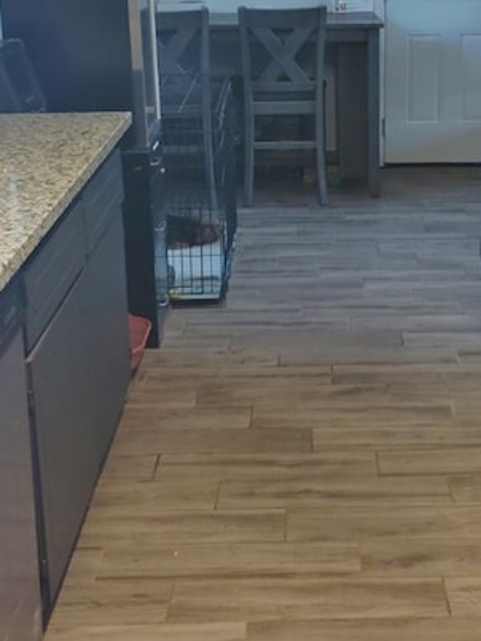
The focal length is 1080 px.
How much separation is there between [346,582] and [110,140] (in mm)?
1217

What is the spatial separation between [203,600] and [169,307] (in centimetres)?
179

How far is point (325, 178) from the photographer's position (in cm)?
566

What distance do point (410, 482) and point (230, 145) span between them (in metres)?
2.15

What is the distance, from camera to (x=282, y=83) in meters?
5.34

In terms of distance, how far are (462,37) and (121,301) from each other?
3.58 meters

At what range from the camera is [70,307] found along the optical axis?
2.37 meters

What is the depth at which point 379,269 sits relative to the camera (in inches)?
172

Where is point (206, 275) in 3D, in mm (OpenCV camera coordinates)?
(-130, -174, 4190)

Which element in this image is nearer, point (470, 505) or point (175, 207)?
point (470, 505)

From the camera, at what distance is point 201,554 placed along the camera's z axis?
2.55 m

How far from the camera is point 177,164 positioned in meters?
4.67

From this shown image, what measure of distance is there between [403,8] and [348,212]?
1.40m

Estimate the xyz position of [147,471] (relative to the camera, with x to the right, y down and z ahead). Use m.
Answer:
(-0.24, 0.39, 2.92)

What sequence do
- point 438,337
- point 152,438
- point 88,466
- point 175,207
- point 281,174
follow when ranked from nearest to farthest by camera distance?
point 88,466, point 152,438, point 438,337, point 175,207, point 281,174

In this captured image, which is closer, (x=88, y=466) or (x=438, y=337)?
(x=88, y=466)

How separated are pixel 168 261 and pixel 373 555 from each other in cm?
180

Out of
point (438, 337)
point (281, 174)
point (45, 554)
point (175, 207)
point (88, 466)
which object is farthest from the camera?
point (281, 174)

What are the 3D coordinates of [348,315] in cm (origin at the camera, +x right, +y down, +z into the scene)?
(39, -2, 390)

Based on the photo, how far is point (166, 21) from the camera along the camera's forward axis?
512cm

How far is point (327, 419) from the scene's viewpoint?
10.4 feet

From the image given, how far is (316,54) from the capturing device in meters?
5.26
